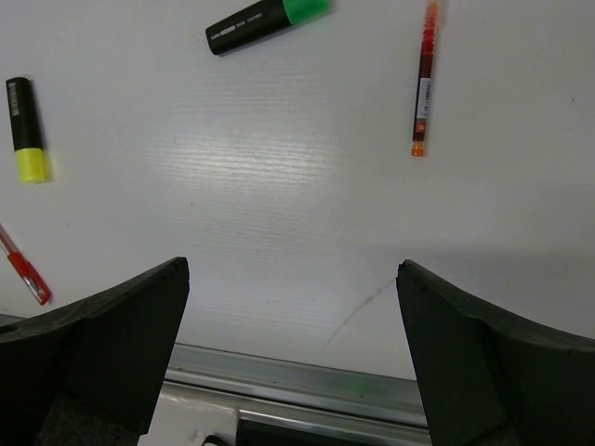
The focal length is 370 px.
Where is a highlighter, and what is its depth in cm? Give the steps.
Position in the image: (28, 139)
Edge pixels: (18, 77), (33, 181)
Size in pixels = sqrt((33 - 18)^2 + (181 - 77)^2) = 105 px
True size ≈ 10.4 cm
Depth = focal length * true size / size in pixels = 370 * 10.4 / 105 = 36.6 cm
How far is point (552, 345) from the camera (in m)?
0.064
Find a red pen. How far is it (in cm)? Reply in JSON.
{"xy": [25, 269], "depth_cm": 38.9}
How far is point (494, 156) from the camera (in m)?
0.273
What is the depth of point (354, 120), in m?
0.295
